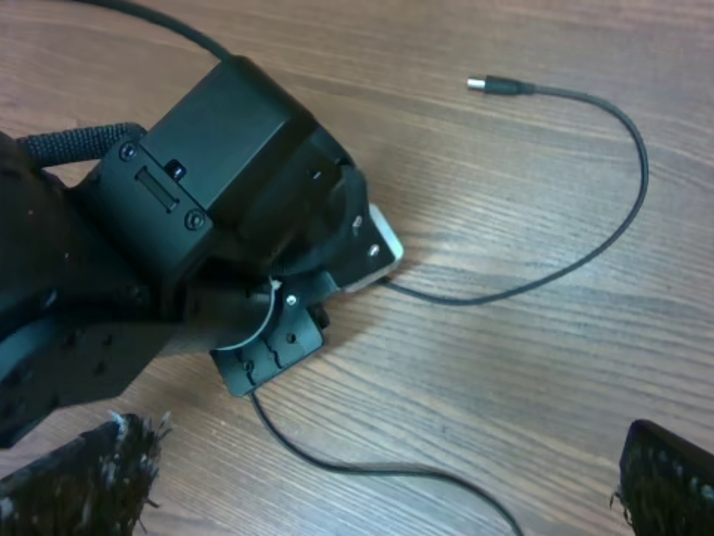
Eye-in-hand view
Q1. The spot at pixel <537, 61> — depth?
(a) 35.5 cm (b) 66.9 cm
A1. a

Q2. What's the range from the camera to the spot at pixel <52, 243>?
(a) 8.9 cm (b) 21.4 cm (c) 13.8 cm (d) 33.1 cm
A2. c

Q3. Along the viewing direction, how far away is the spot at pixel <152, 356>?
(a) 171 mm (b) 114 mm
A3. a

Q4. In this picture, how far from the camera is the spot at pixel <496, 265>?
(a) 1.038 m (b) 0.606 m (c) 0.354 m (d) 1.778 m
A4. c

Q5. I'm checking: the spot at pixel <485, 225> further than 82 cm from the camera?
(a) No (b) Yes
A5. a

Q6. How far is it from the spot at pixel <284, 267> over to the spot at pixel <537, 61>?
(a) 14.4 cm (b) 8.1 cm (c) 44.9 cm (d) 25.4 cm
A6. d

